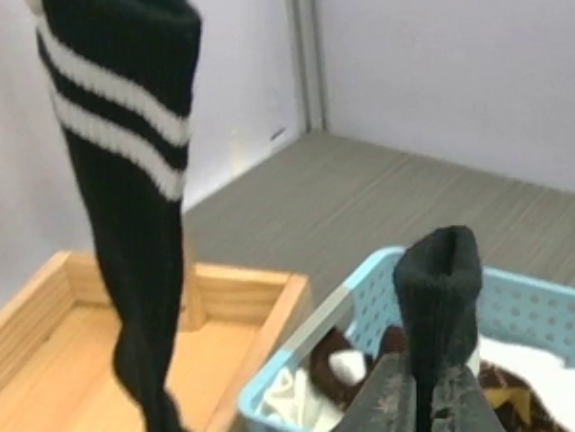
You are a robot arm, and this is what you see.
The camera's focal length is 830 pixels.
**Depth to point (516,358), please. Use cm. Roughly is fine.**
61

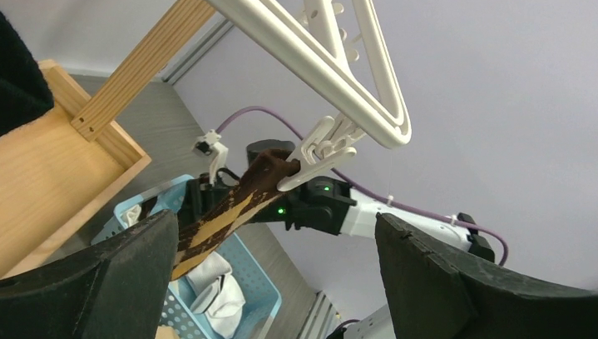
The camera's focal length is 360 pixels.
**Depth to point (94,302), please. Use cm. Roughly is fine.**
8

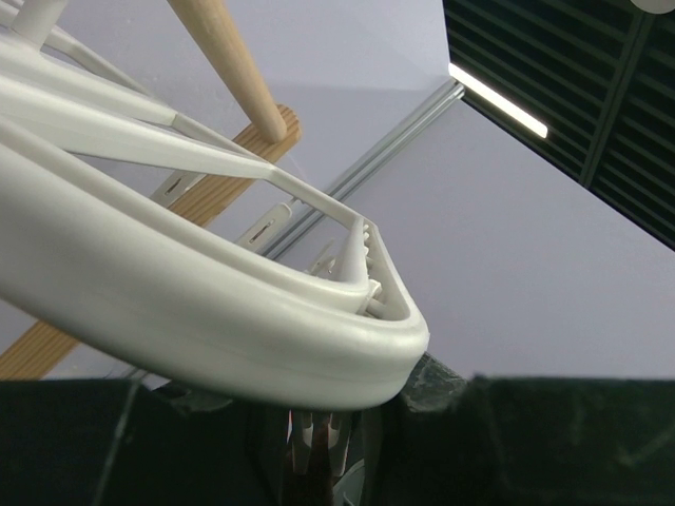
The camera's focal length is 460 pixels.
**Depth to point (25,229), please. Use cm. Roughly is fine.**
6

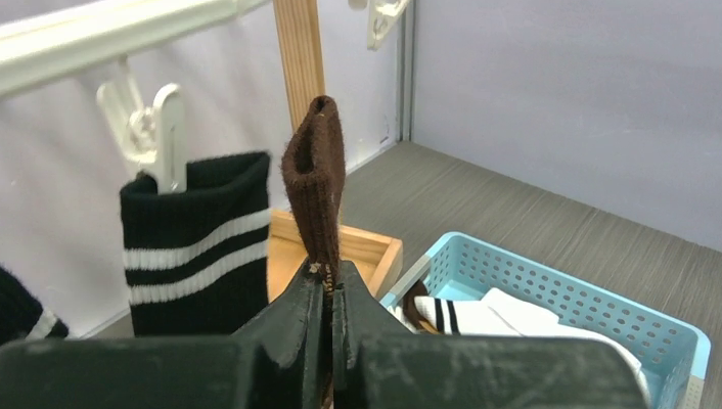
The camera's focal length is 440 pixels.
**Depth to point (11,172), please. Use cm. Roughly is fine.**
46

